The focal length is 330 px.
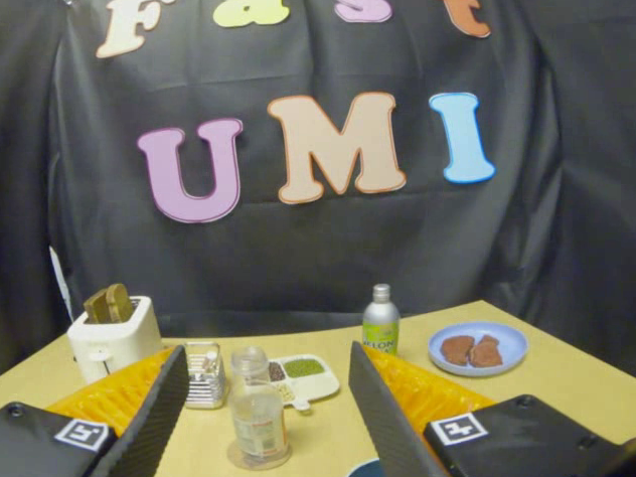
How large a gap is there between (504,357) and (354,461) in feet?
1.125

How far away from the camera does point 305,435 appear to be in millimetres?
375

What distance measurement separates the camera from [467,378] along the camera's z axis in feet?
1.558

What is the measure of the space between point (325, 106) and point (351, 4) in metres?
0.462

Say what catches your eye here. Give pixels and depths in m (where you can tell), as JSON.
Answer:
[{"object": "silver can", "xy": [380, 321], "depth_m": 0.487}, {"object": "blue plate", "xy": [478, 331], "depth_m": 0.598}, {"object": "white divided dish", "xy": [307, 378], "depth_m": 0.507}, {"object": "white toaster", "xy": [113, 336], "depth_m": 0.390}, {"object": "light wooden table", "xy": [559, 394]}, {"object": "coaster", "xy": [258, 456], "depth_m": 0.313}]

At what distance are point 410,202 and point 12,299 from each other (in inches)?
41.26

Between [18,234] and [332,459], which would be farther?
[18,234]

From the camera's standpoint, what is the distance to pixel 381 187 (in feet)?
2.784

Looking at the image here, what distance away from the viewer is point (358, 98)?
818 millimetres

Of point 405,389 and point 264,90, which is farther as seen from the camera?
point 264,90

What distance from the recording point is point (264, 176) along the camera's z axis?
813 millimetres

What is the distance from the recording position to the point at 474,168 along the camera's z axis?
0.871m

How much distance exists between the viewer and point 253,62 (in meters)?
0.776

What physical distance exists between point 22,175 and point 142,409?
884 millimetres

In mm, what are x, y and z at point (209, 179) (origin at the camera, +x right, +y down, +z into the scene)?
(-275, -172, 798)

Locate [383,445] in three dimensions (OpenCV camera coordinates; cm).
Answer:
(2.5, 8.1, 9.1)

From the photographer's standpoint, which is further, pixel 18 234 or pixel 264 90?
pixel 264 90

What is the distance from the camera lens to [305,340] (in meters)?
0.675
